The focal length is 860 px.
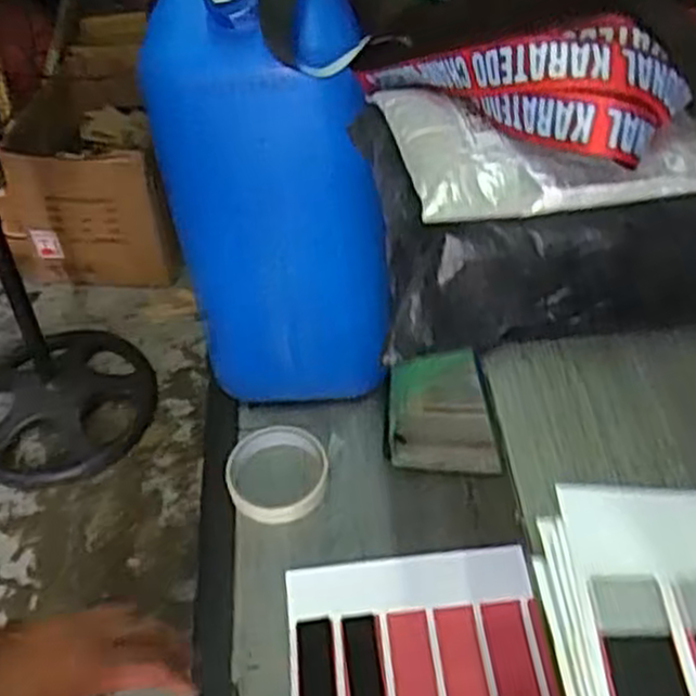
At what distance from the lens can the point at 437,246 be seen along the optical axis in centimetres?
41.7

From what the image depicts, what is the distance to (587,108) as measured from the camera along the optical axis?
1.217ft

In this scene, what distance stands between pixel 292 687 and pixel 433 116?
1.411 feet

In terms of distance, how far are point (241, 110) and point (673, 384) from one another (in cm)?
32.9

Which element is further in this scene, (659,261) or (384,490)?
(384,490)

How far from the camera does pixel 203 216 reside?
69.8cm

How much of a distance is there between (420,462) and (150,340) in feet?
4.68

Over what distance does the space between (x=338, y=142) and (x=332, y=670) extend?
38.2 cm

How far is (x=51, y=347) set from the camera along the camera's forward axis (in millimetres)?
1980

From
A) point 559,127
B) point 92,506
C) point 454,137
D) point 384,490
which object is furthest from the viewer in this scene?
point 92,506

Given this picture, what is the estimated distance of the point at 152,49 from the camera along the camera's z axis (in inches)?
22.67

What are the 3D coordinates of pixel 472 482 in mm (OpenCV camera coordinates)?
(103, 111, 745)

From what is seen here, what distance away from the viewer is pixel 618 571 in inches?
13.45

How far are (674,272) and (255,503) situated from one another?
1.375 feet

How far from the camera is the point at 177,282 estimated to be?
2.06 meters

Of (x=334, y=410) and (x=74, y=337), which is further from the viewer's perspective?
(x=74, y=337)

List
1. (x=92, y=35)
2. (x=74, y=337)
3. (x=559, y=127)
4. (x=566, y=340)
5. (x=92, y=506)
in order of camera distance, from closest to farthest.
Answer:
(x=559, y=127) → (x=566, y=340) → (x=92, y=506) → (x=74, y=337) → (x=92, y=35)

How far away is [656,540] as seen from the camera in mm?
351

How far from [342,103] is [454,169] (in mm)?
174

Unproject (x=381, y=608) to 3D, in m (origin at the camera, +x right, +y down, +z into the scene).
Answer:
(0.024, 0.195, 0.681)

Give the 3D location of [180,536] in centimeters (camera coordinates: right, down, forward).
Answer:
(-31.7, 35.1, 166.3)

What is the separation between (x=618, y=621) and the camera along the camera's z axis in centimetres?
33.1

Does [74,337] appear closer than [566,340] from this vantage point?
No
